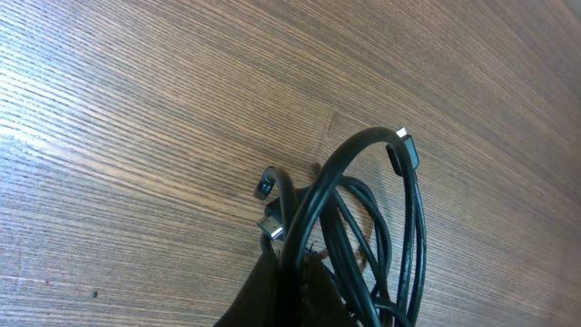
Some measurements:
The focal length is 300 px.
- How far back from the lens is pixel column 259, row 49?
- 19.9 centimetres
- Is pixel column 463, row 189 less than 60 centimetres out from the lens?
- Yes
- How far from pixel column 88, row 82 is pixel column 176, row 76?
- 4.5 centimetres
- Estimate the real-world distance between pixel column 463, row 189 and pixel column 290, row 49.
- 21.2 centimetres
